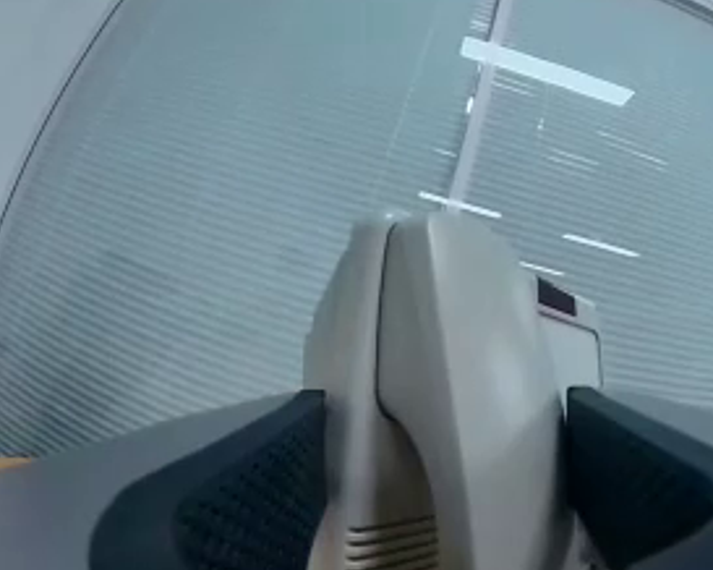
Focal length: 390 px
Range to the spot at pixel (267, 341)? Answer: Around 850mm
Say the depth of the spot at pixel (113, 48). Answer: Around 969mm
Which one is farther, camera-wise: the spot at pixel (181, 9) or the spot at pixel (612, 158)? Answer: The spot at pixel (181, 9)
